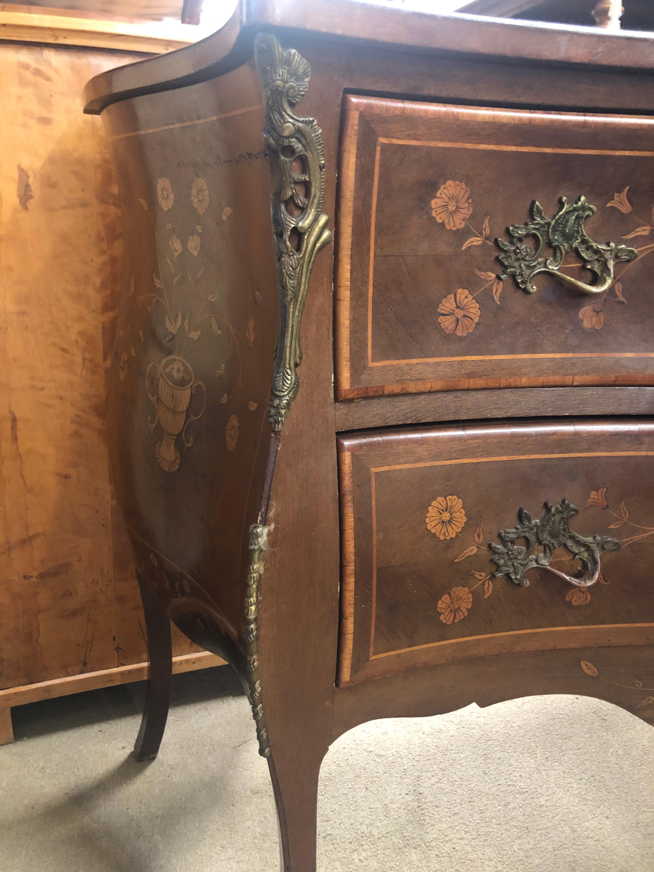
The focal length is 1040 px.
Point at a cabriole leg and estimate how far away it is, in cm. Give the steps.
Position in the image: (155, 677)
Endpoints: (140, 576), (152, 759)
Size in pixels = √((152 - 140)² + (759 - 576)²) = 183 px
Physical size ≈ 23.2 cm
Depth = focal length × physical size / size in pixels = 1040 × 23.2 / 183 = 131.8 cm
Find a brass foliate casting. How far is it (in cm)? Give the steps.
Position in the image: (289, 204)
Endpoints: (268, 33), (282, 424)
Size in pixels = √((282 - 268)² + (424 - 33)²) = 391 px
Physical size ≈ 30.5 cm
Depth = focal length × physical size / size in pixels = 1040 × 30.5 / 391 = 81.1 cm
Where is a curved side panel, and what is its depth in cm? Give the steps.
Position in the image: (194, 349)
Endpoints: (194, 87), (194, 641)
Size in pixels = 641 - 87 = 554 px
Physical size ≈ 51.4 cm
Depth = focal length × physical size / size in pixels = 1040 × 51.4 / 554 = 96.5 cm
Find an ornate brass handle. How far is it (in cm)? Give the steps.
Position in the image: (560, 244)
Endpoints: (495, 244), (637, 253)
Size in pixels = √((637 - 495)² + (253 - 244)²) = 142 px
Physical size ≈ 12.2 cm
Depth = focal length × physical size / size in pixels = 1040 × 12.2 / 142 = 89.4 cm
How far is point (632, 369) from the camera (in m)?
0.96
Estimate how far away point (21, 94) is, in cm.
118.1
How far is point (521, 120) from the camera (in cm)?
85.8
